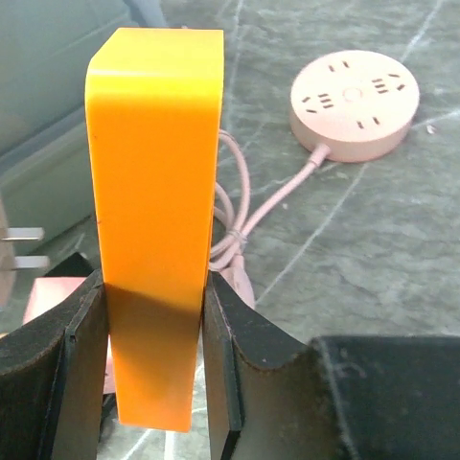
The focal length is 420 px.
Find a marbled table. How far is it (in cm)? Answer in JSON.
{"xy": [433, 249], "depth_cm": 30.4}
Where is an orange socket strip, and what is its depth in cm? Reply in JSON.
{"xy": [155, 144], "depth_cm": 9.9}
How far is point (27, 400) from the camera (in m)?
0.070
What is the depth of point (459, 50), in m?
0.377
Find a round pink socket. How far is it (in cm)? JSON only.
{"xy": [355, 103], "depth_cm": 34.0}
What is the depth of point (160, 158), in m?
0.101
